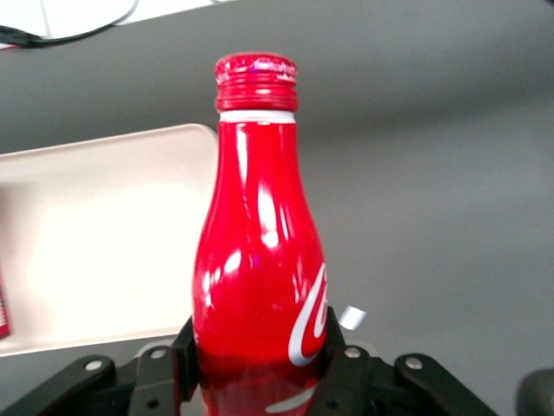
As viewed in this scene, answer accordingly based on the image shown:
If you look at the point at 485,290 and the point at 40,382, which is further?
the point at 40,382

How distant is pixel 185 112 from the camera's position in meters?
0.442

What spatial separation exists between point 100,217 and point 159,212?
0.270 feet

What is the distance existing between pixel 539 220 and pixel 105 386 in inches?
19.58

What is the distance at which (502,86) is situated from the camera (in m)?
0.419

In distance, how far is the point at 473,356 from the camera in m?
0.424

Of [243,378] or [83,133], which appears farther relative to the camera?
[83,133]

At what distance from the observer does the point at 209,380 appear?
11.9 centimetres

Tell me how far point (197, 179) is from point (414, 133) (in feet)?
0.941

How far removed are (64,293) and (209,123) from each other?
0.305 m

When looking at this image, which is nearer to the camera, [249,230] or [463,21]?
[249,230]

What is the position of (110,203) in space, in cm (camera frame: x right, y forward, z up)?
(-22.9, 44.7, 0.7)

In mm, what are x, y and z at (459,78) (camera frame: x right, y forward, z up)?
(227, 422, 166)

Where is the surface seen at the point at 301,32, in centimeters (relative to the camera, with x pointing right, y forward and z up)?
(2.7, 43.2, 22.9)

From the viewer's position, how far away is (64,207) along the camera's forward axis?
44.9 cm

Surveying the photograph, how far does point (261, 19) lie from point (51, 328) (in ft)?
1.657

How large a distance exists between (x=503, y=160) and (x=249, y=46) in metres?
0.358

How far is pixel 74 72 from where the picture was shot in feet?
1.469

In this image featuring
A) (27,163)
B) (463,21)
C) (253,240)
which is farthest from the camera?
(27,163)

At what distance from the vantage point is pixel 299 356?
0.371ft

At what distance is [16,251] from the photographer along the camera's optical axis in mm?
452

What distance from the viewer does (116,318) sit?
44.8 cm

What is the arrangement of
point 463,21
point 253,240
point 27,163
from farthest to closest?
point 27,163, point 463,21, point 253,240
